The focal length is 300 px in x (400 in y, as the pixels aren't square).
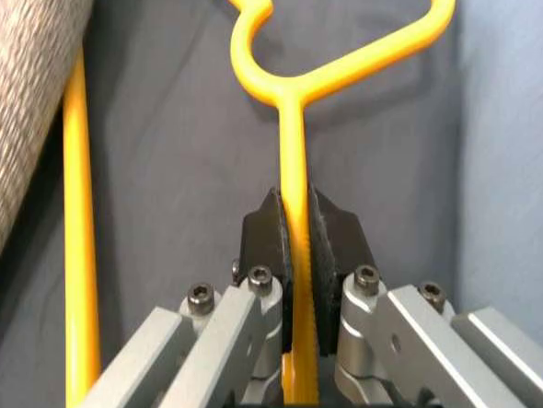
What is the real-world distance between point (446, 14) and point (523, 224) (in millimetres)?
89

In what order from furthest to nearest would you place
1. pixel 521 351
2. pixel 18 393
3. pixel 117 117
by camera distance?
pixel 117 117
pixel 18 393
pixel 521 351

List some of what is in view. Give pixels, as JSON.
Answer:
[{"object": "hanger", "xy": [292, 145]}]

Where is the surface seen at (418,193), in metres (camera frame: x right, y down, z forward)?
(0.079, -0.004, 0.163)

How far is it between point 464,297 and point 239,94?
138mm

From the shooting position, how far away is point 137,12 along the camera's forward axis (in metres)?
0.192

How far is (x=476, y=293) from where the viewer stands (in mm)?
128

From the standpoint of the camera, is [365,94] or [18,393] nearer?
[18,393]

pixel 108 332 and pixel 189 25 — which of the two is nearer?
pixel 108 332

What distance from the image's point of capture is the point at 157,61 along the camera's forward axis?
0.582 feet

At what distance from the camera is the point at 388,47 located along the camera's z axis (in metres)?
0.151

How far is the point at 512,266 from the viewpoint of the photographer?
11.2cm

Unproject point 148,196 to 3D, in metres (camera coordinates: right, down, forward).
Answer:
(-0.061, -0.003, 0.147)

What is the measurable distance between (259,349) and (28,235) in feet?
0.442

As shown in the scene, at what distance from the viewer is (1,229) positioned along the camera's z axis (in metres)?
0.130

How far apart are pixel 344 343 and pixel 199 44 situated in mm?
158

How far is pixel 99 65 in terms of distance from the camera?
17.4cm

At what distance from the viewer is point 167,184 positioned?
14.9 cm
